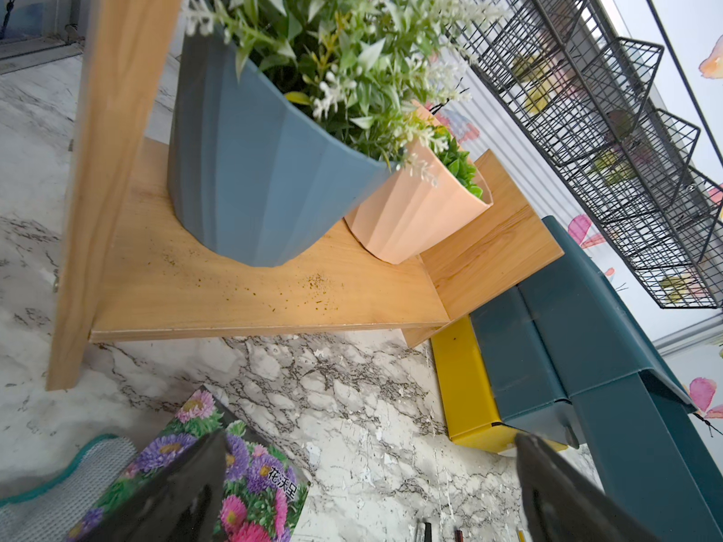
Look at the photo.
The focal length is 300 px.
Find which of the surface at <450, 194> and the surface at <595, 511> lies farther from the camera.
[A] the surface at <595, 511> [B] the surface at <450, 194>

[B] the surface at <450, 194>

Camera-to-surface at <347, 244> range?
[A] 21.4 inches [B] 12.8 inches

[B] 12.8 inches

depth from camera for the surface at <115, 514>
[A] 5.7 inches [B] 2.6 inches

[B] 2.6 inches

